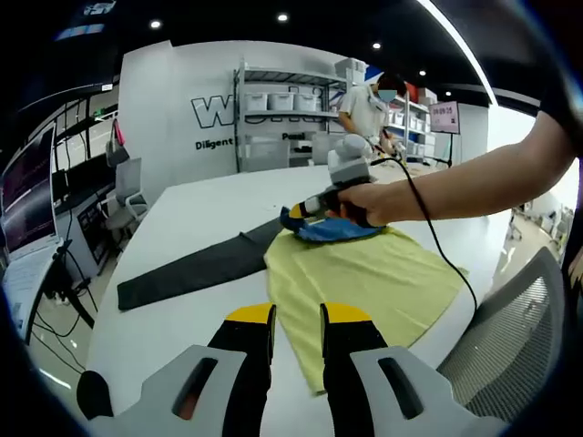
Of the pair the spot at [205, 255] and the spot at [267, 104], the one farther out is the spot at [267, 104].
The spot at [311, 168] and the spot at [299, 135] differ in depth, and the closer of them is the spot at [311, 168].
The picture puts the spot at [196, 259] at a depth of 0.4 m.
